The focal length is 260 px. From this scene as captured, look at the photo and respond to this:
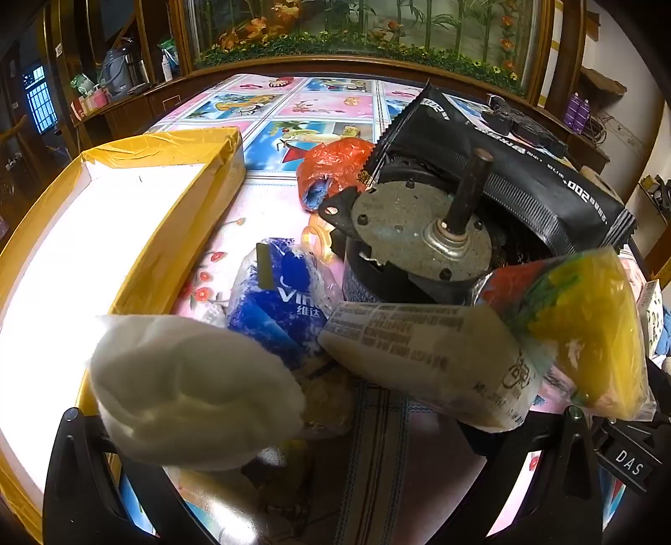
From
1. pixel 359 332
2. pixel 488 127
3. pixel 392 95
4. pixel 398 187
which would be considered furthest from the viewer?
pixel 392 95

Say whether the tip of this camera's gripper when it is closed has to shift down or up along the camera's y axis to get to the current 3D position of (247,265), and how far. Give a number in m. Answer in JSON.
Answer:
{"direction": "up", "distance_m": 0.039}

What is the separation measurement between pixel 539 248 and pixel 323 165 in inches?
4.97

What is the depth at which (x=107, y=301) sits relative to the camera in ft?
0.41

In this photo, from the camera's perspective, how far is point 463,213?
71mm

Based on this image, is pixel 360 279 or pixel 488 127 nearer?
pixel 360 279

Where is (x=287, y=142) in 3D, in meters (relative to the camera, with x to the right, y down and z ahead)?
(-0.035, -0.135, 0.236)

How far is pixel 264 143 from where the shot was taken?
237mm

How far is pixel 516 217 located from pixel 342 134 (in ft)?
0.73

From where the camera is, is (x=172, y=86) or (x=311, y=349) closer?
(x=311, y=349)

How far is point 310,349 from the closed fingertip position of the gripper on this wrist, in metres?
0.04

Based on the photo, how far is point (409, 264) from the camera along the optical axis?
7.7 cm

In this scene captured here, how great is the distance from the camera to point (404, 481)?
0.08 metres

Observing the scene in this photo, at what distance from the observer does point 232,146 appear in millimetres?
158

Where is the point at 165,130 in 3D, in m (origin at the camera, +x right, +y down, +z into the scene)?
(-0.227, -0.209, 0.278)

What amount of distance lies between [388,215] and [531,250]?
0.06 meters

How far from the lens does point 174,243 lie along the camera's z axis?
0.12 m

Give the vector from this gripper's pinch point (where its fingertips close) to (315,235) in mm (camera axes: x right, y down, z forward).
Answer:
(-5, -60, 27)

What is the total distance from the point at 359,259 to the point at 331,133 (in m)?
0.22

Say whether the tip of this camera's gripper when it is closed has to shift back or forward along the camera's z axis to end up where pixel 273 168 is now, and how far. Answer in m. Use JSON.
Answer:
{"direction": "forward", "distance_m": 0.075}

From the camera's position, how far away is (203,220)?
0.465 feet

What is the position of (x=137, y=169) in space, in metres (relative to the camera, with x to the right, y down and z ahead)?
(-0.193, -0.111, 0.201)

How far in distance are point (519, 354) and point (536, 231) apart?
50mm

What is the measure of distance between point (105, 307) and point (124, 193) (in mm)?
126

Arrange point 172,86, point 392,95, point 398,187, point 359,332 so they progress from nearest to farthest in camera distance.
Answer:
point 359,332, point 398,187, point 392,95, point 172,86

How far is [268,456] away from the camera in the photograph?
3.43 inches
